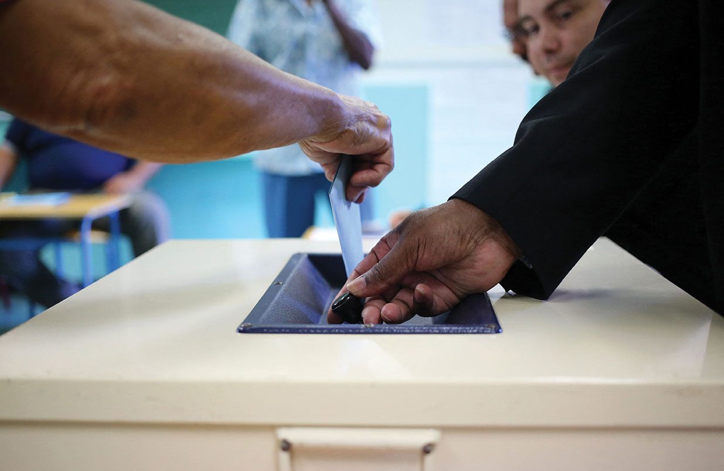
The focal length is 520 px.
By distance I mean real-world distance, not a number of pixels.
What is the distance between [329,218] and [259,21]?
1648 millimetres

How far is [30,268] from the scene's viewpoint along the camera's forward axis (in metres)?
2.57

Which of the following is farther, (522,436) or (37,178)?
(37,178)

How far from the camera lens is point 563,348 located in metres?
0.50

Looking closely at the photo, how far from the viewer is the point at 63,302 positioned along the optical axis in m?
0.66

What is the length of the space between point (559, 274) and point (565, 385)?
210 mm

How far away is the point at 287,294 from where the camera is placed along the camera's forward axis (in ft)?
2.23

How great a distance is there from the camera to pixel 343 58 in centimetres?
214

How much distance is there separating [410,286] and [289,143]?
25 cm

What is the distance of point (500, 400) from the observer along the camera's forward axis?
1.43ft

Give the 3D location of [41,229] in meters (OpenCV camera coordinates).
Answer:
(-1.52, -0.03, 2.47)

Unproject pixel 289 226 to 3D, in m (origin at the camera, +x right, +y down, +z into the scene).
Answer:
(-0.31, -0.04, 2.23)

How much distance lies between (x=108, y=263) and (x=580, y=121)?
2900mm

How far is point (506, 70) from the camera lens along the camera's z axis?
10.8 feet

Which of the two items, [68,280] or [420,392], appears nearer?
[420,392]

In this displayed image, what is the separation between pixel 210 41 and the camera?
1.55 feet

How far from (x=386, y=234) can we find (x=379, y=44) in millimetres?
1709

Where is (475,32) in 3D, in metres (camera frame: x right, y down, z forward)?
(0.71, -1.26, 3.22)

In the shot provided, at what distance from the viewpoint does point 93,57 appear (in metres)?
0.41

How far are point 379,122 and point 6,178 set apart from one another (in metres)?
2.82

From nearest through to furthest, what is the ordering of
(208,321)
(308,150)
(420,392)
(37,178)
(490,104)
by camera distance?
(420,392), (208,321), (308,150), (37,178), (490,104)

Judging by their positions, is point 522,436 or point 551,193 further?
point 551,193

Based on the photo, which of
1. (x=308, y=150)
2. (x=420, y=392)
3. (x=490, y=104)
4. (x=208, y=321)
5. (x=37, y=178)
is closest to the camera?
(x=420, y=392)
